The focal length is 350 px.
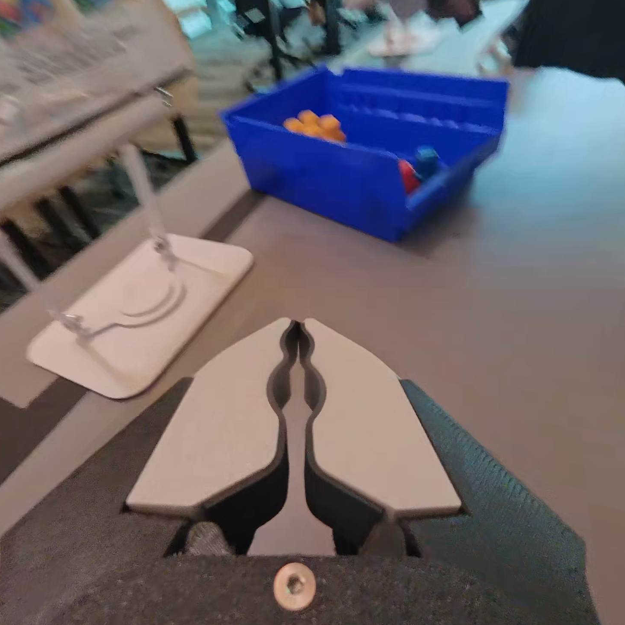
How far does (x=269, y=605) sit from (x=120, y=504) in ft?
0.109

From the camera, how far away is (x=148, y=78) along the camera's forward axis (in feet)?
1.040

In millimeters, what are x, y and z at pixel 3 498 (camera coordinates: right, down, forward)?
(-241, 146, 246)

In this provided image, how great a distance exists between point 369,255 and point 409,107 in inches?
10.00

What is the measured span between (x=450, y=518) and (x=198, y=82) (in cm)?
445.6

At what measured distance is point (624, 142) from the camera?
50.8 cm

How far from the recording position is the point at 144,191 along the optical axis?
376 mm

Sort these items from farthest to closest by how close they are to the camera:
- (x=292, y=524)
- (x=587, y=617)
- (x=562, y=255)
(x=562, y=255), (x=292, y=524), (x=587, y=617)

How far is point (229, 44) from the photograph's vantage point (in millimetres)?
4901

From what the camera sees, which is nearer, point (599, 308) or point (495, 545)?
point (495, 545)

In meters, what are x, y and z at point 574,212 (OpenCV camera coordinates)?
(0.291, -0.106, 0.413)

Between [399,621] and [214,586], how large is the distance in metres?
0.025

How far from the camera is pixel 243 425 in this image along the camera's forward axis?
0.077 metres

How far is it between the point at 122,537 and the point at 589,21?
0.452 meters

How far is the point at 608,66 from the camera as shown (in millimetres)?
333

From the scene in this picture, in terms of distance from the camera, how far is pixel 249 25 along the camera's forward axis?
3.092m

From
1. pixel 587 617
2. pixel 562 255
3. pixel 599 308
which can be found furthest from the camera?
pixel 562 255

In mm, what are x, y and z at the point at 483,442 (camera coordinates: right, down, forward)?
(121, 95, 241)

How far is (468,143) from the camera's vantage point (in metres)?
0.481

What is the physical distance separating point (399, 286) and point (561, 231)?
0.625ft

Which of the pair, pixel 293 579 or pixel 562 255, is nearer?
pixel 293 579

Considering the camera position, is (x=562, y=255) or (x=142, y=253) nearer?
(x=562, y=255)

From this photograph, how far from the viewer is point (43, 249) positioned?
6.171 feet
